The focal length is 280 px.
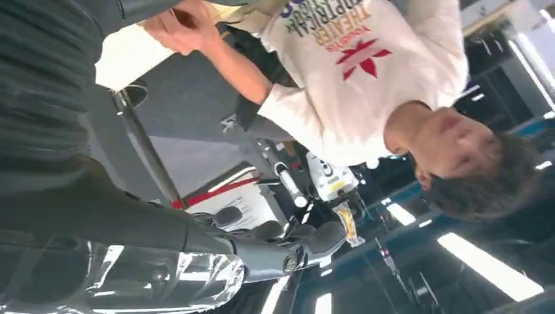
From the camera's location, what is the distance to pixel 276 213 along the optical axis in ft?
27.504

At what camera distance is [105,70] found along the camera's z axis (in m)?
0.489

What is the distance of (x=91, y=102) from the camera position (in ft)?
4.289

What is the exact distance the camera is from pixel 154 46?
1.665 feet

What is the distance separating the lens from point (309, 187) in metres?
2.122

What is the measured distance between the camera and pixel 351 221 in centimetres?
197.0

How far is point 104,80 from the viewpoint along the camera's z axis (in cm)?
50.6
